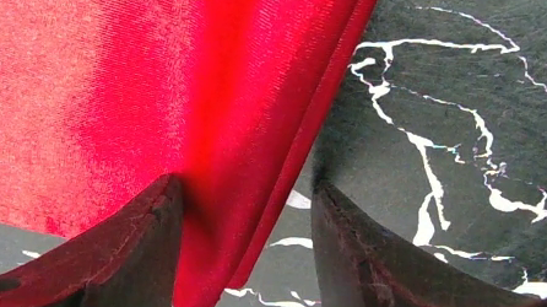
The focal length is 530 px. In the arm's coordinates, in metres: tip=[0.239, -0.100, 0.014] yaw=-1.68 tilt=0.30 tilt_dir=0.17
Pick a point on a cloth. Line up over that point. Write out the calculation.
Cloth: pixel (58, 3)
Spot straight below the gripper: (244, 187)
Error right in the picture ≈ -0.043 m
Error up in the picture ≈ 0.053 m
Picture right, in the arm's axes = (cos(yaw), sin(yaw)) = (cos(-1.68), sin(-1.68)) = (-0.109, -0.994)
Picture up, in the arm's axes = (-sin(yaw), cos(yaw)) = (0.994, -0.109)
Move = error right × picture right + error up × picture up = -0.043 × (-0.109, -0.994) + 0.053 × (0.994, -0.109) = (0.057, 0.037) m
New position = tip + move = (0.239, -0.100) + (0.057, 0.037) = (0.296, -0.063) m
Distance to move = √(0.057² + 0.037²) = 0.068 m
Lined up already (within 0.02 m)? 0.068 ≥ 0.02, so no
